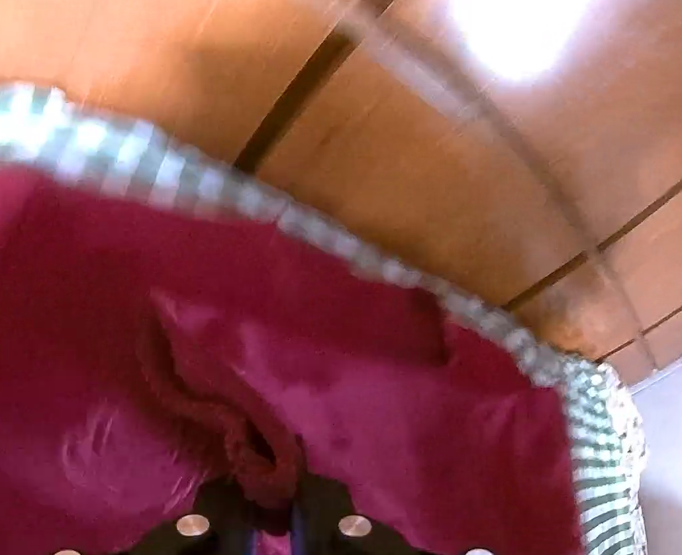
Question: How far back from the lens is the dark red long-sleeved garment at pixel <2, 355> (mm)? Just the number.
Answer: 91

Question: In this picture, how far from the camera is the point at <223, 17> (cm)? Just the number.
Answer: 21.7

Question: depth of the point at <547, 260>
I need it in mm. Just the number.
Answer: 436

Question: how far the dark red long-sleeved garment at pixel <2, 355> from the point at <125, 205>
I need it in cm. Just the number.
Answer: 8.7

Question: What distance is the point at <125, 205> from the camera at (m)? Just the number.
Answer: 0.158

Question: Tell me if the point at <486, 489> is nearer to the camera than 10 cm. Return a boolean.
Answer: False

